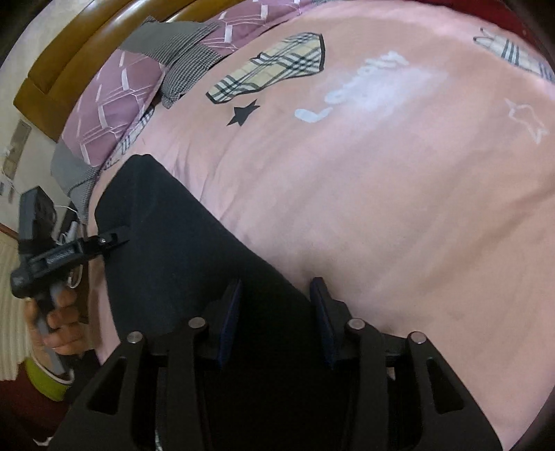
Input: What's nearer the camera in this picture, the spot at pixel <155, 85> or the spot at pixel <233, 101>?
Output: The spot at pixel <233, 101>.
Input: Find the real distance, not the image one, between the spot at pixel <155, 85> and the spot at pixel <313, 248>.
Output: 523 mm.
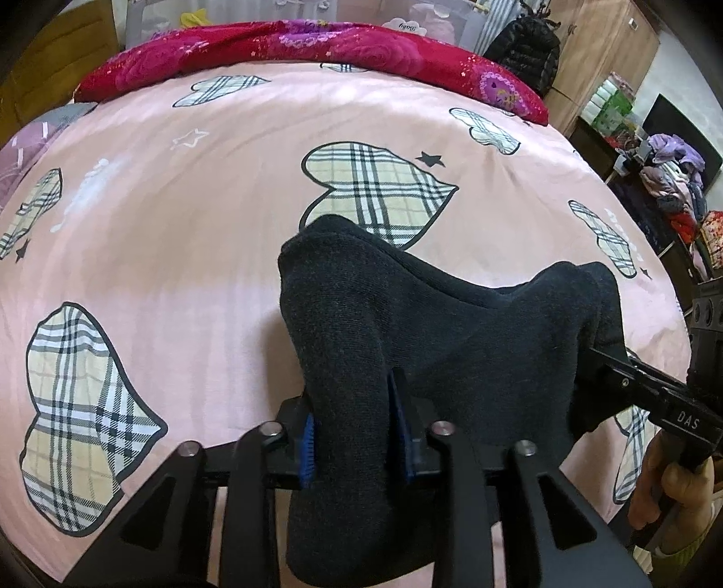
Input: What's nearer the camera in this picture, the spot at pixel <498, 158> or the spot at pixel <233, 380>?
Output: The spot at pixel <233, 380>.
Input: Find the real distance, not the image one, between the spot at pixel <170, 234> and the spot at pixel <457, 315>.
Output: 242 mm.
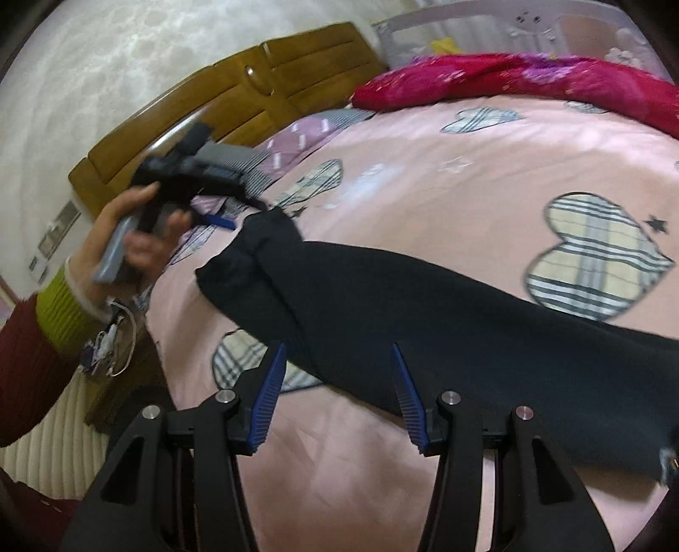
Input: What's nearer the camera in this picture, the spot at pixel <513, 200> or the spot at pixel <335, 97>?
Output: The spot at pixel <513, 200>.
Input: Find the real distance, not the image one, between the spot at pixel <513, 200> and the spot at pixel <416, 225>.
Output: 129 mm.
